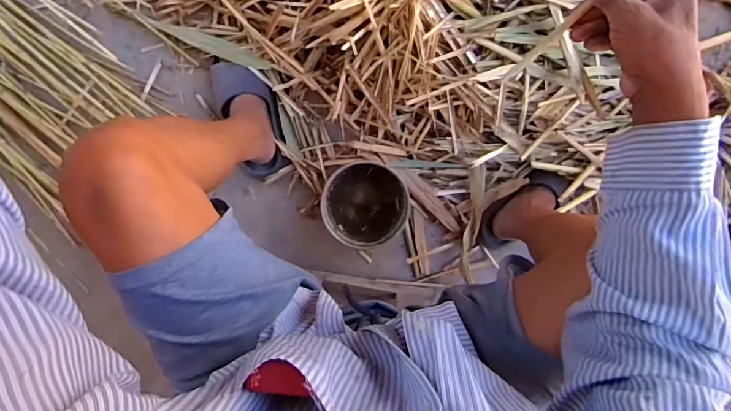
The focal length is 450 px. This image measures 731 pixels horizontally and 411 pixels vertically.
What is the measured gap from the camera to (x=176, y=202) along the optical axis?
470 mm

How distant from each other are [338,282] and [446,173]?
30.2 centimetres

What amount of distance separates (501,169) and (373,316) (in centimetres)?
47.6

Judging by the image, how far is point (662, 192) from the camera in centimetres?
37.0

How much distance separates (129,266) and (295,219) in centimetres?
47.7

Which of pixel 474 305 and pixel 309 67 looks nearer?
pixel 474 305

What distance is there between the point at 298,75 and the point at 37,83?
1.635 feet

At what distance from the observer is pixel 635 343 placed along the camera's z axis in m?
0.382

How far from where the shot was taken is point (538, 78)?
828mm

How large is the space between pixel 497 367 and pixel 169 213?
39.1cm

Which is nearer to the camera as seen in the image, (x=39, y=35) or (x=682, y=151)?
(x=682, y=151)

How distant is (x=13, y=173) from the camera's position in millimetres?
869

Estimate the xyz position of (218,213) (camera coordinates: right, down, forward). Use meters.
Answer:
(-0.174, 0.010, 0.532)

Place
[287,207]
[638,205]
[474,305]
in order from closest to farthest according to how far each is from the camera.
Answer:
[638,205]
[474,305]
[287,207]

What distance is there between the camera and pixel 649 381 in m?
0.349

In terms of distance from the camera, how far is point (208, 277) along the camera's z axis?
0.479 meters

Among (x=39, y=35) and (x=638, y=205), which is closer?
(x=638, y=205)

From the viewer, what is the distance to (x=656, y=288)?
0.376m

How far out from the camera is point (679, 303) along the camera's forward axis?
1.197 ft

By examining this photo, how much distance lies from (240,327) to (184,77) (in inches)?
22.53

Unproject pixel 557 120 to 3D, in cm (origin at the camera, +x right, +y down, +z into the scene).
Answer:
(35.9, -15.9, 84.3)

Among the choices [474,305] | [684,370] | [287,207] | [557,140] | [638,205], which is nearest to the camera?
[684,370]

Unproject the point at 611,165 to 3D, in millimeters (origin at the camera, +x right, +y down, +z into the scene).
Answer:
(233, -37, 425)
